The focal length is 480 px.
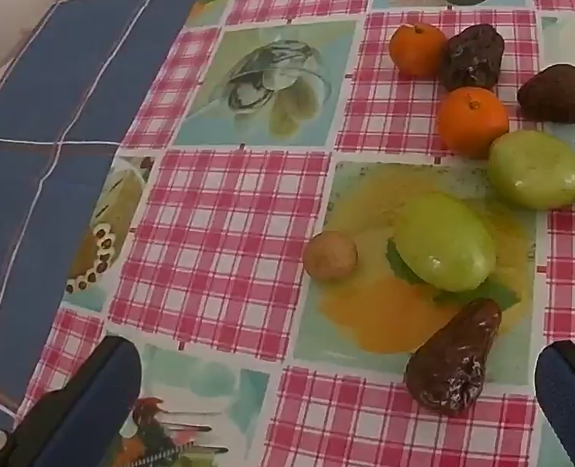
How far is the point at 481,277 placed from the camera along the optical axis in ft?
0.65

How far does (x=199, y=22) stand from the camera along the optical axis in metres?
0.39

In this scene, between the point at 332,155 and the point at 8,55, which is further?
the point at 8,55

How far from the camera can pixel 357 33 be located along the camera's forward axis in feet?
1.03

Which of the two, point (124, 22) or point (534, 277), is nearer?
point (534, 277)

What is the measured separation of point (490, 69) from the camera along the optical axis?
23.9 centimetres

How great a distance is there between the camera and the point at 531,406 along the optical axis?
0.601 feet

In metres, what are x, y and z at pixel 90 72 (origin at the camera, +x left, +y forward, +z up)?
(0.195, 0.415, 0.152)

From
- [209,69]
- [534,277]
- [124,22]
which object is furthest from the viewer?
[124,22]

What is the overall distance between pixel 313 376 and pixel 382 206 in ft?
0.32

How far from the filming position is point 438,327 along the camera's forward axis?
0.706ft

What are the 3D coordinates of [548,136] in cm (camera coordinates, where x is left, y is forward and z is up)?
(-12.6, 20.3, 4.6)

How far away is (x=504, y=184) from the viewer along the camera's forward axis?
0.682ft

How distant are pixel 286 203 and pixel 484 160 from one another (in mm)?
114

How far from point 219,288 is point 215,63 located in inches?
7.32

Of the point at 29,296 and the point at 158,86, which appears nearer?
the point at 29,296

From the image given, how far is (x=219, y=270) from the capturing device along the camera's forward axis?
0.27m

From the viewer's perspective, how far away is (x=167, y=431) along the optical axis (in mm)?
235

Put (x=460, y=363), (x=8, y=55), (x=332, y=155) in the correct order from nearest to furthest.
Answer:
(x=460, y=363) < (x=332, y=155) < (x=8, y=55)

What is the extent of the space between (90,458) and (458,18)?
0.33 metres

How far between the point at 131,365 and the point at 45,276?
259 mm

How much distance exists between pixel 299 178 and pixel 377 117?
0.200 ft

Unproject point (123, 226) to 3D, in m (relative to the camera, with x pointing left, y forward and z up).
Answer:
(0.111, 0.310, 0.003)
